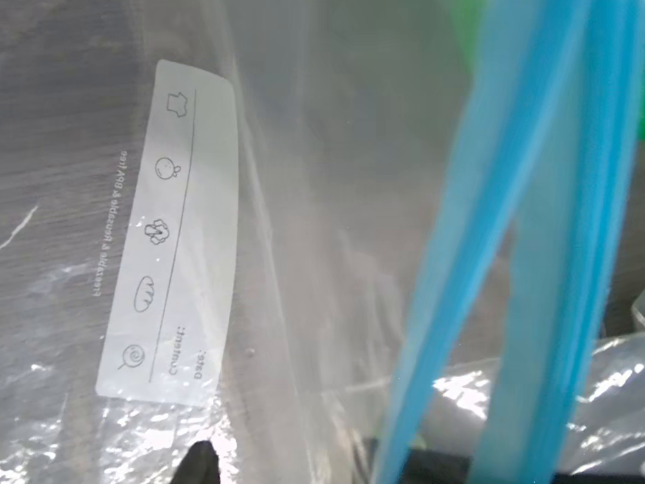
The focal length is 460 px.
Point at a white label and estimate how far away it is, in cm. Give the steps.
Pixel: (162, 354)
Edge pixels: (127, 227), (235, 247)
Span in the image = √((235 - 127)² + (247 - 227)²) = 110 px
True span ≈ 4.7 cm
Distance = focal length · true span / span in the image = 460 · 4.7 / 110 = 19.7 cm
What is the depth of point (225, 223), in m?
0.207
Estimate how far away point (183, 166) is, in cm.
20.3
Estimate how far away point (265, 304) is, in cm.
21.2
